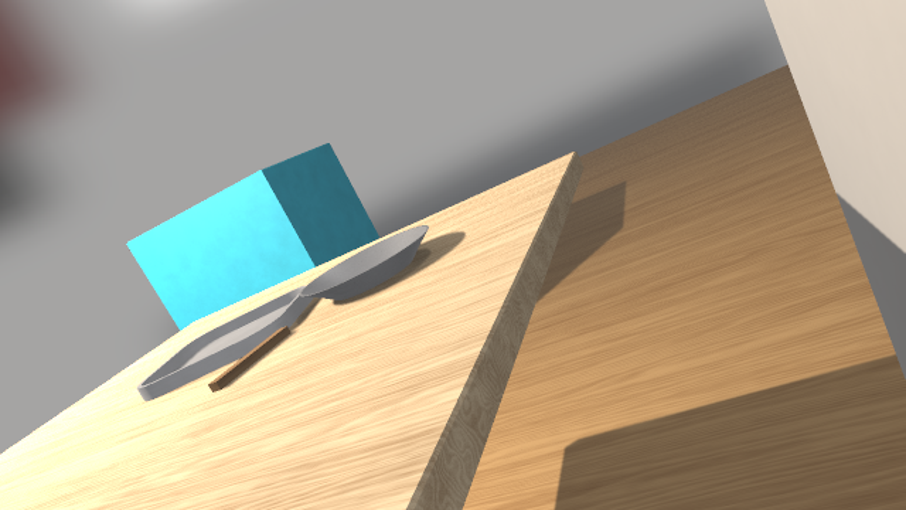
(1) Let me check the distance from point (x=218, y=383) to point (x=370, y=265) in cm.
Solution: 26
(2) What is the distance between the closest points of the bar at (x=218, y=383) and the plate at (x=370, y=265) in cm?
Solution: 4
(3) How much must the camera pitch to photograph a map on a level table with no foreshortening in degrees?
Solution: 79
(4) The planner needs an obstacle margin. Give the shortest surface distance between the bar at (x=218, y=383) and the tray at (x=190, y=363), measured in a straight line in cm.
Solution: 1
